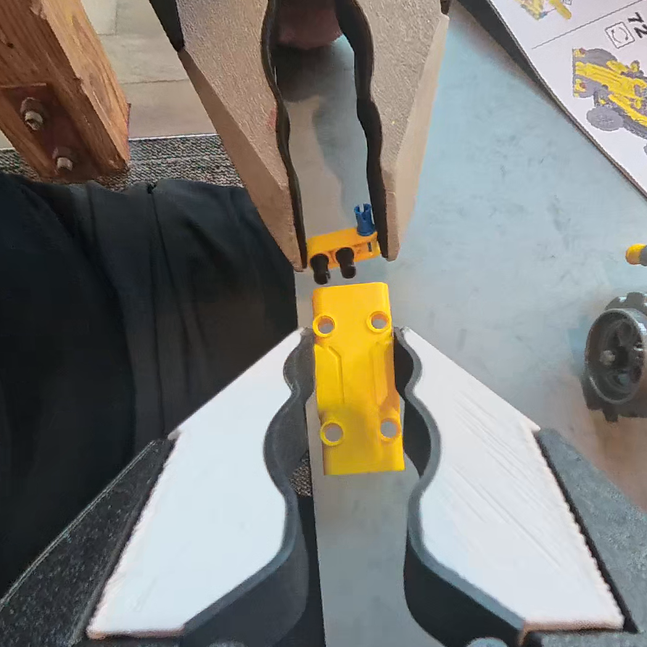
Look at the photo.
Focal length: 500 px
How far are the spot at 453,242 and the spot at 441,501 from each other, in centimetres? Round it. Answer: 14 centimetres
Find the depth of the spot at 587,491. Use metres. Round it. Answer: 0.08 metres
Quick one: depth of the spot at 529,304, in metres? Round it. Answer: 0.19 metres
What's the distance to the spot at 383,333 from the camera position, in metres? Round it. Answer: 0.15 metres
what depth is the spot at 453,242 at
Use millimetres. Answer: 200 millimetres
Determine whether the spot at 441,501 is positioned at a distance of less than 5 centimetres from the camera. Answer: no
